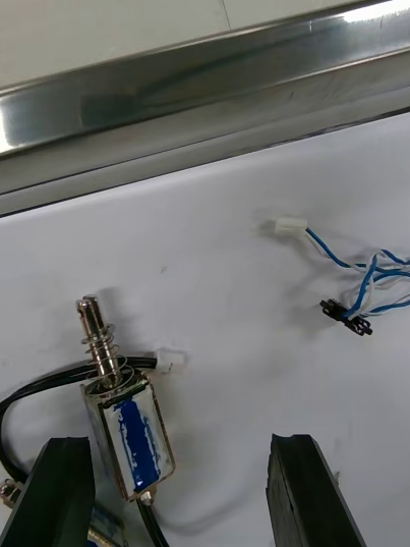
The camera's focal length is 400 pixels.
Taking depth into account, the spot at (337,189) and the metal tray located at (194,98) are 5.9 cm apart.
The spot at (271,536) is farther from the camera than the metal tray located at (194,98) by 5.9 cm.
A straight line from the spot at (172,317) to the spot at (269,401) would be 4.2 cm long.
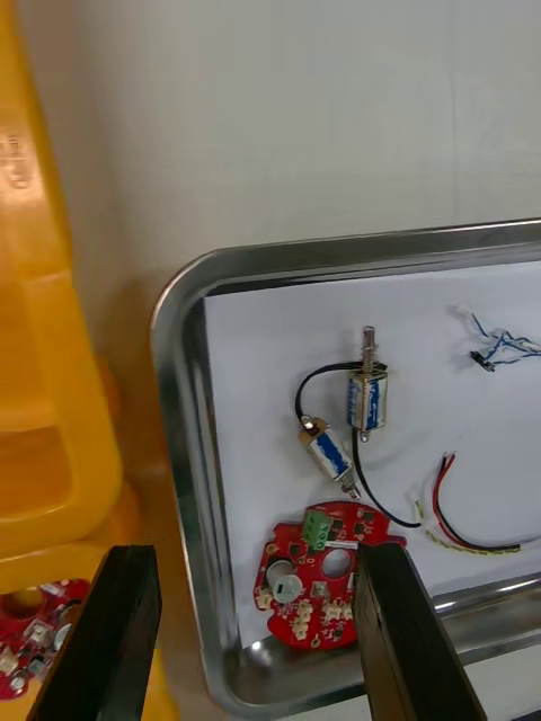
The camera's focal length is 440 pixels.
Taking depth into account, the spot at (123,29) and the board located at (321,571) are 28.5 cm apart.
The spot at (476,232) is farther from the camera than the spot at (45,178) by 7.2 cm.
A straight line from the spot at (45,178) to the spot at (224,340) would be 10.9 cm long.
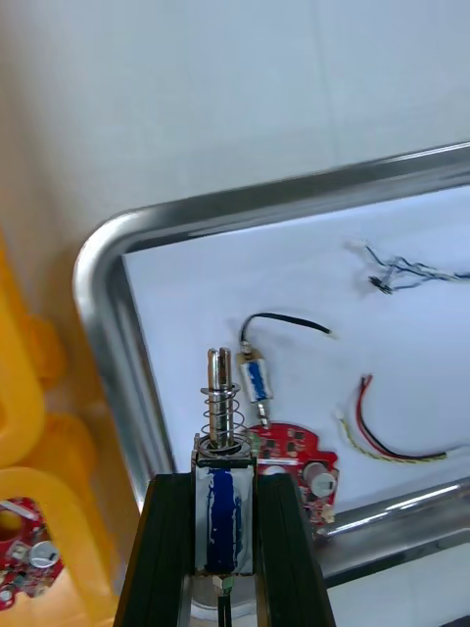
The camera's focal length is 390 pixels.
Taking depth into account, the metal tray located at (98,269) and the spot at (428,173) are 18.3 cm apart.
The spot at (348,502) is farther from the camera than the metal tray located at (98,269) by 8.3 cm.
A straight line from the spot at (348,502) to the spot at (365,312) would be 14.0 cm long.
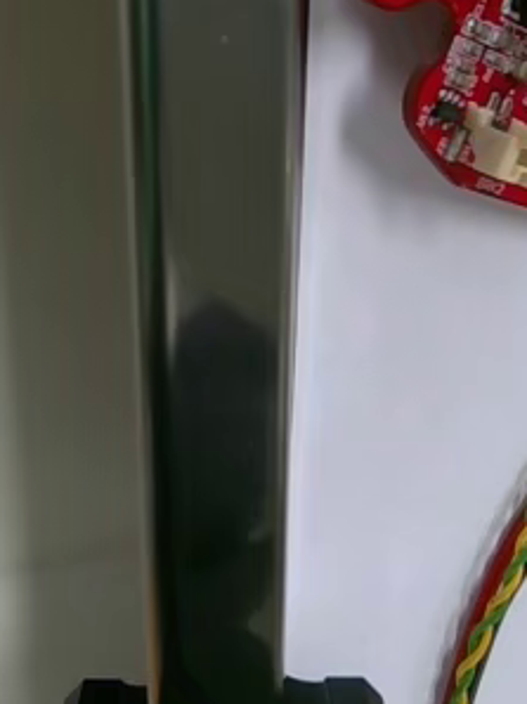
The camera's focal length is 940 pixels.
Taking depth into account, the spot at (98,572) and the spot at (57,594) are 0.5 cm apart.
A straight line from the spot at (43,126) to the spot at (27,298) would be 1.9 cm long.
